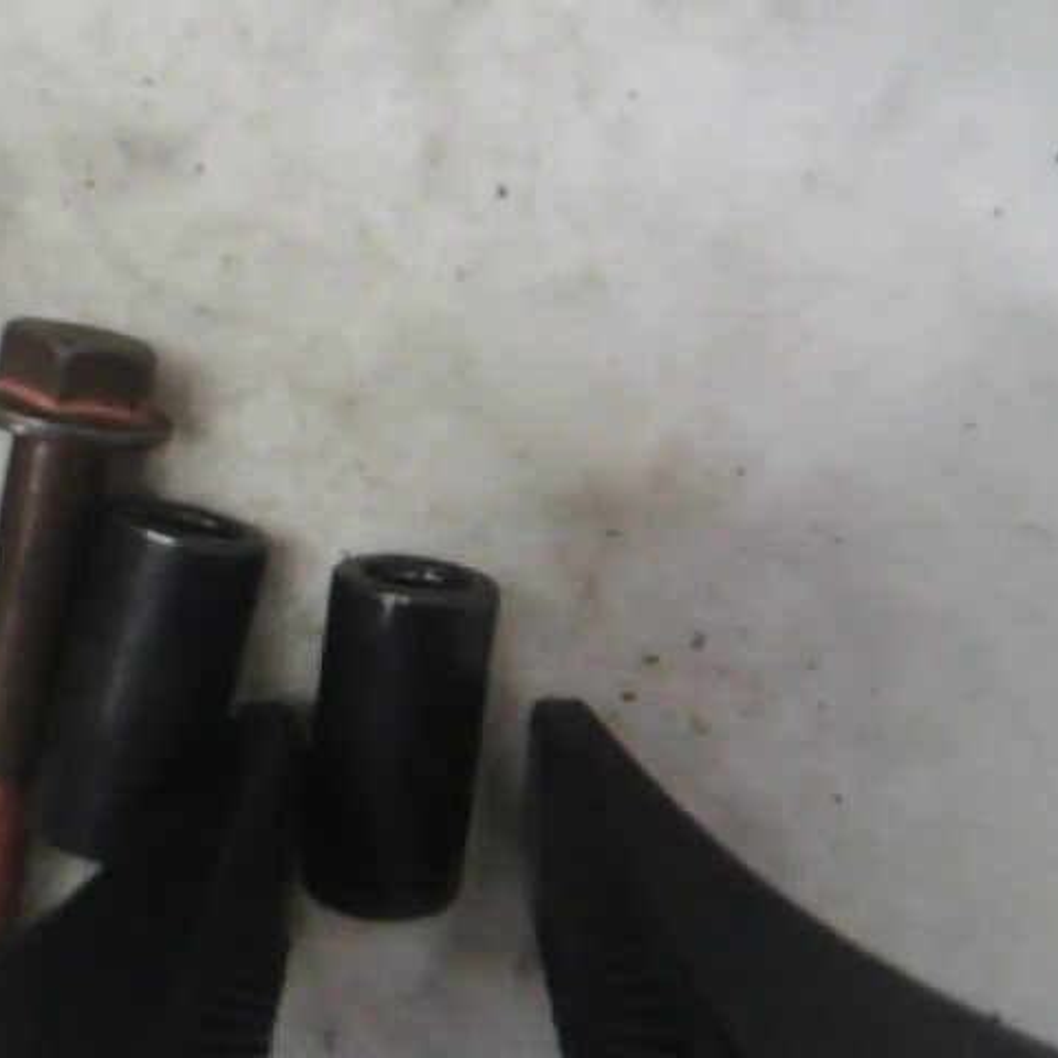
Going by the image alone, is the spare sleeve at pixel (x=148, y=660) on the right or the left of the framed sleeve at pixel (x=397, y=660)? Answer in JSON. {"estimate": "left"}
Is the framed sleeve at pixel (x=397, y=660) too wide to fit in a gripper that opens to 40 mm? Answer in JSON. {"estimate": false}
